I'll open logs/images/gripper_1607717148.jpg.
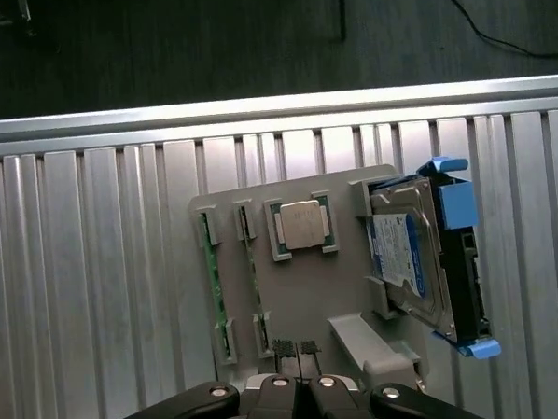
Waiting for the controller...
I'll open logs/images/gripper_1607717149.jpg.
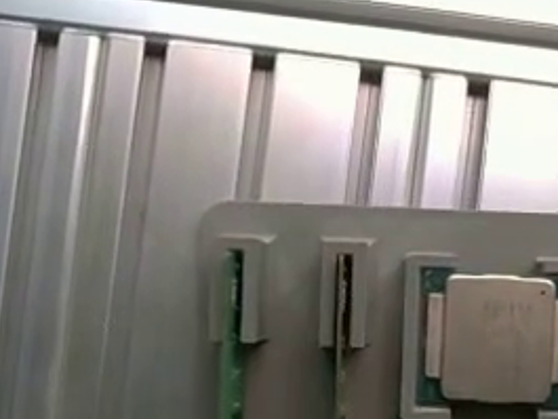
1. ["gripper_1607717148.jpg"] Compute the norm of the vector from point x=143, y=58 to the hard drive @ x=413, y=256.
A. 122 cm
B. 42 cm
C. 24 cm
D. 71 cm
A
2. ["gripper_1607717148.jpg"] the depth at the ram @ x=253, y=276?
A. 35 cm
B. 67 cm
A
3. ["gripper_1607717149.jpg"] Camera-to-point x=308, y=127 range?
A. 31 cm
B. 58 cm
A
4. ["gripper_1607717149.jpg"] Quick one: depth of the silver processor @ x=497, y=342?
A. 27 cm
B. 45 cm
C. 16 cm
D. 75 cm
A
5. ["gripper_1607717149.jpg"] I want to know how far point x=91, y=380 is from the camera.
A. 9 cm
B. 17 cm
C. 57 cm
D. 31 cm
D
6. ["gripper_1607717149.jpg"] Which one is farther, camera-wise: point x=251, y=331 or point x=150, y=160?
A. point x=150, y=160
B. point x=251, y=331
A
